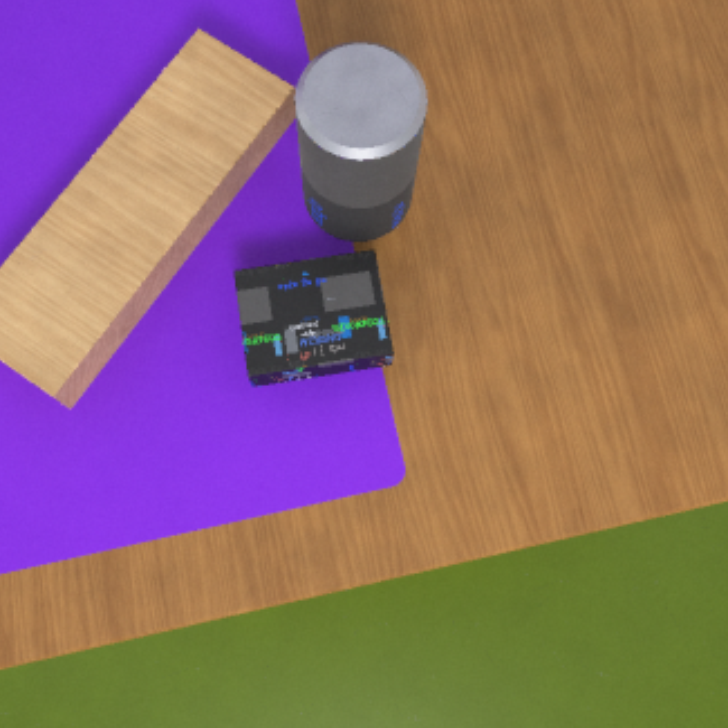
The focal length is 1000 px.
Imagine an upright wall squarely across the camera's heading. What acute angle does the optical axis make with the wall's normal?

76 degrees.

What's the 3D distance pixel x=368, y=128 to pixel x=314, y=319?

119 mm.

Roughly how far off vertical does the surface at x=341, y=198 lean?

0 degrees.

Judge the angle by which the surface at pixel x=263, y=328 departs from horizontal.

0 degrees.

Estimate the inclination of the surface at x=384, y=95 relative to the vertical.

90 degrees.

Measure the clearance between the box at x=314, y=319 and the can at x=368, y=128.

14 mm.

